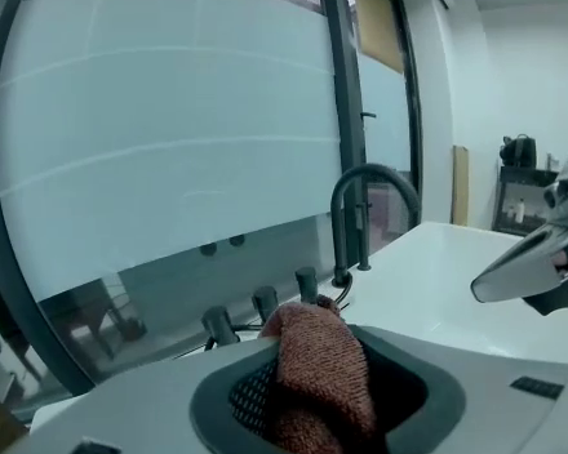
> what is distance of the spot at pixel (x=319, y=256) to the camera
113.9 cm
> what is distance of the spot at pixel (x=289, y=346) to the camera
7.0 cm
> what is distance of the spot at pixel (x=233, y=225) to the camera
81.5 cm
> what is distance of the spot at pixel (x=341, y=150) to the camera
104.8 cm
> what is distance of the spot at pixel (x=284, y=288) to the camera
104.0 cm
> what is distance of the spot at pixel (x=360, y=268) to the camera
51.4 cm
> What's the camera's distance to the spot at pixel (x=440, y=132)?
126.3 cm
